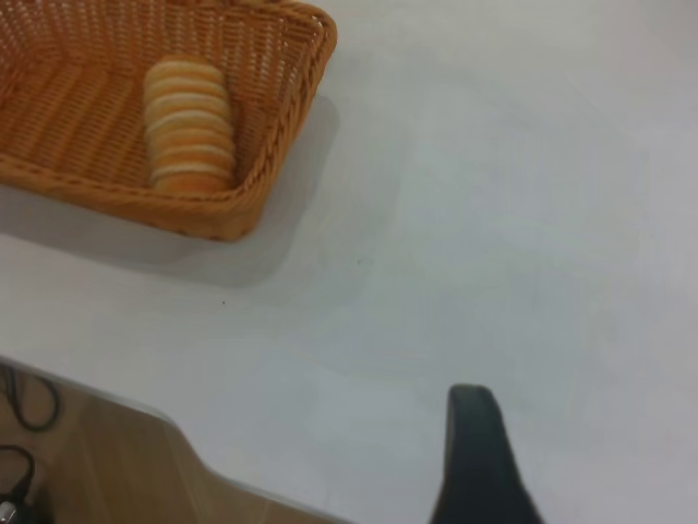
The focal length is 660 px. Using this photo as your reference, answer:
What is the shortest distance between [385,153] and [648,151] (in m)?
0.216

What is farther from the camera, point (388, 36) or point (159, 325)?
point (388, 36)

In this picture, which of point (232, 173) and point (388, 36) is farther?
point (388, 36)

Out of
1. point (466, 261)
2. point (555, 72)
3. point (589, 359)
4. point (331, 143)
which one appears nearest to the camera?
point (589, 359)

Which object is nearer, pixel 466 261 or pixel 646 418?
pixel 646 418

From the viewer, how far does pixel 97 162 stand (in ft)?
1.674

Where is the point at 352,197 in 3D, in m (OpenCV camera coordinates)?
(0.007, -0.054, 0.513)

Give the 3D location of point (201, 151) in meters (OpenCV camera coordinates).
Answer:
(-0.099, -0.081, 0.463)

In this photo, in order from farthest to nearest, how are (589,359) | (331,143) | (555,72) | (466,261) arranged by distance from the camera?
(555,72)
(331,143)
(466,261)
(589,359)

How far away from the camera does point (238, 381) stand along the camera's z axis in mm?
435

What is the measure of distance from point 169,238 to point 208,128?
3.35 inches

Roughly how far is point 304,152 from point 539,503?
0.308 metres

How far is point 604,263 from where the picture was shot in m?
0.492

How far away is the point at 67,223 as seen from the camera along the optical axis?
1.612 feet

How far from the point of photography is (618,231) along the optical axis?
507 millimetres

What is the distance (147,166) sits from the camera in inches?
20.01

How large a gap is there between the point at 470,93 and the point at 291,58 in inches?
6.37

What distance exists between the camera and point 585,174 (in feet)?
1.751

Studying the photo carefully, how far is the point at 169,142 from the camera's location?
464 mm

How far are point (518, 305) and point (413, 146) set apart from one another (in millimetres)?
158

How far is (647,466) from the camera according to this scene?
41.8 cm

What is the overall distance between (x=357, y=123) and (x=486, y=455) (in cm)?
47.7

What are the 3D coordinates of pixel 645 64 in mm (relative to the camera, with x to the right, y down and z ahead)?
(270, -181, 599)
